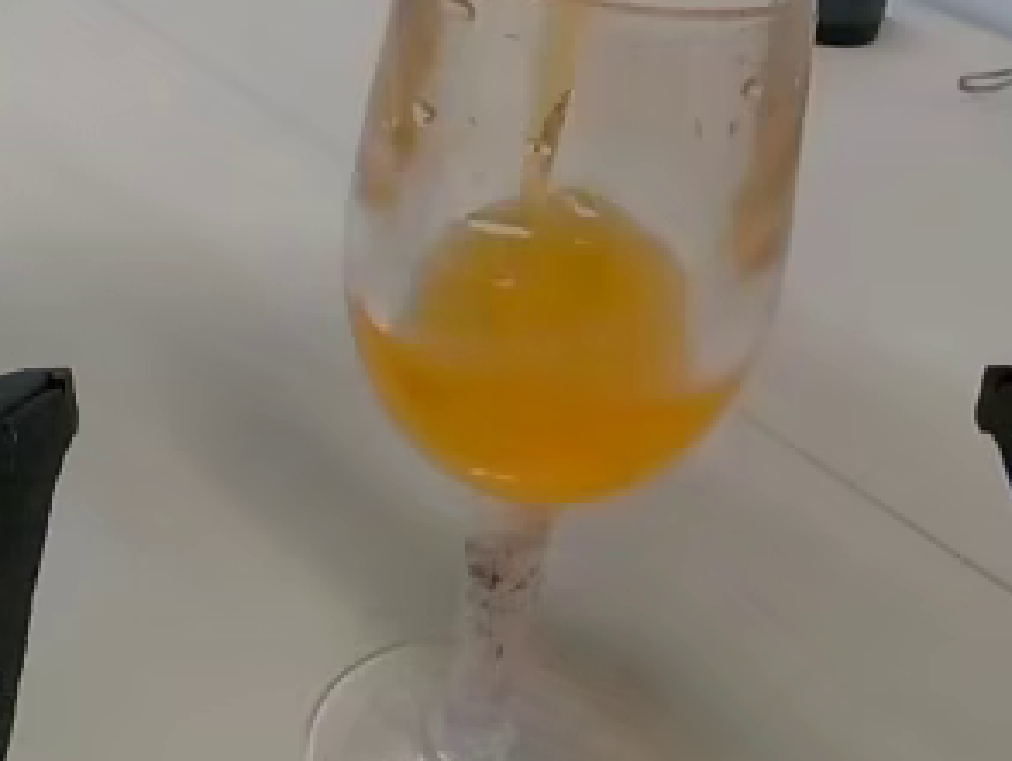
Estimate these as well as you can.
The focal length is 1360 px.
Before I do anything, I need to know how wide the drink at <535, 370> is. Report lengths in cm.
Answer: 5.1cm
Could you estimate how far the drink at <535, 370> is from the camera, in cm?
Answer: 20.0cm
